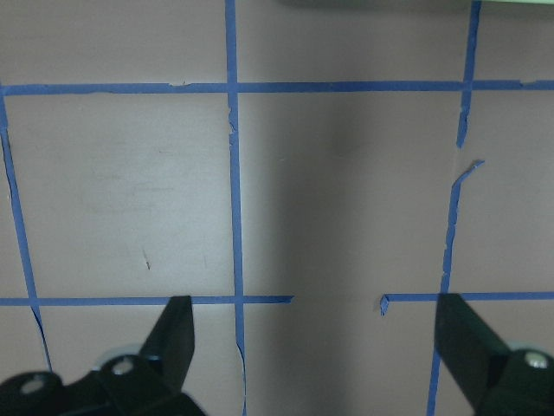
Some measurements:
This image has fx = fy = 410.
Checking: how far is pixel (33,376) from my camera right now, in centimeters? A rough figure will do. 9 centimeters
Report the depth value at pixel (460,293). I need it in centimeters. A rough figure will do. 48 centimeters
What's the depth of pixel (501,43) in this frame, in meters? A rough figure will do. 0.40 meters
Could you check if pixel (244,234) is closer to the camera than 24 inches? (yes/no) Yes
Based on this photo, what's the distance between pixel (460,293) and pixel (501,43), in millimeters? 275 millimeters
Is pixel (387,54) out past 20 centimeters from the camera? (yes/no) Yes
